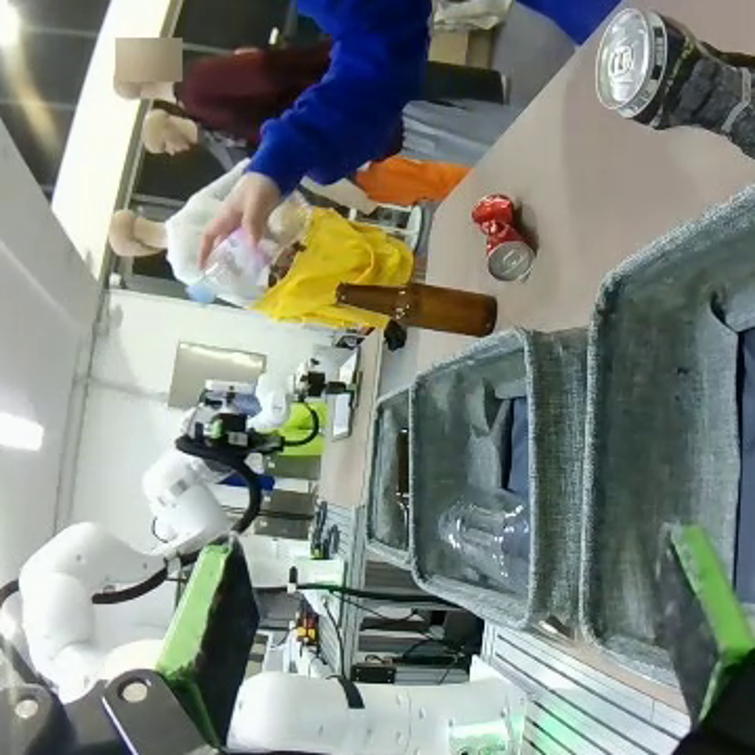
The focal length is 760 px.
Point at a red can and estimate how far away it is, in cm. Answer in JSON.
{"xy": [495, 210], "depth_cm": 86.0}
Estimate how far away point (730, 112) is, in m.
0.367
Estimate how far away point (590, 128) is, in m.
0.713
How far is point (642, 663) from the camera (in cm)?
35.8
